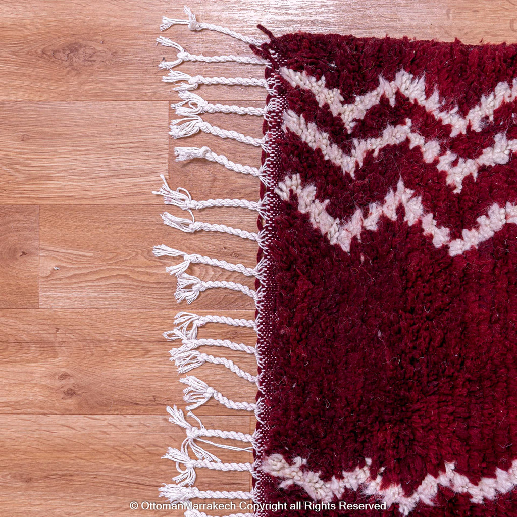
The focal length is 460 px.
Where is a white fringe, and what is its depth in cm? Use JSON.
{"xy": [193, 282], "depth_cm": 43.6}
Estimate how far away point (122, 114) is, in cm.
44.3
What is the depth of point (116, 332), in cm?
44.0
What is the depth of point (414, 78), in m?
0.421
